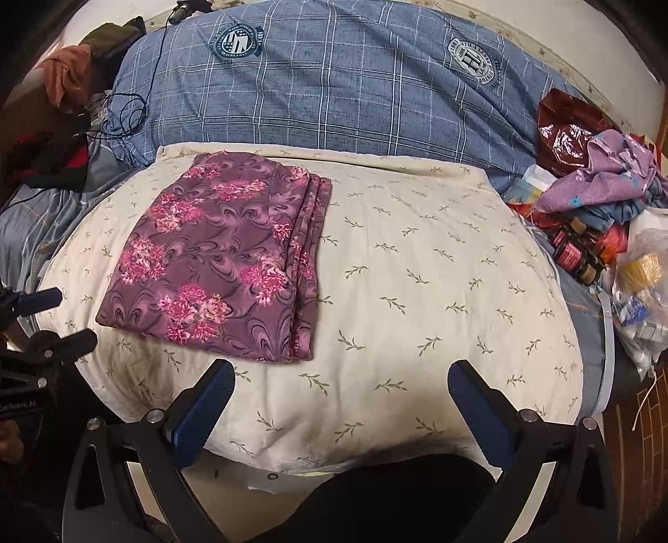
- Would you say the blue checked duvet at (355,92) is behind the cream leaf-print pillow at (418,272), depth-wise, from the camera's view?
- yep
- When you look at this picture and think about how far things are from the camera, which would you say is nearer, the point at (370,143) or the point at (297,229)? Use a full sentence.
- Comparing the point at (370,143) and the point at (297,229), the smaller distance from the camera belongs to the point at (297,229).
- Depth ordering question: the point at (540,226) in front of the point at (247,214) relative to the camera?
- nope
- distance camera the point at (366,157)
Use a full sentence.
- From the lens, the point at (366,157) is about 467 mm away.
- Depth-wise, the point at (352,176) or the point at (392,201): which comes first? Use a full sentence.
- Weighing the point at (352,176) against the point at (392,201) for camera distance, the nearer is the point at (392,201).
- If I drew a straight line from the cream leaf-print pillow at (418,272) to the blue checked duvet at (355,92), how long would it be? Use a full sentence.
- A straight line from the cream leaf-print pillow at (418,272) to the blue checked duvet at (355,92) would be 408 mm long.
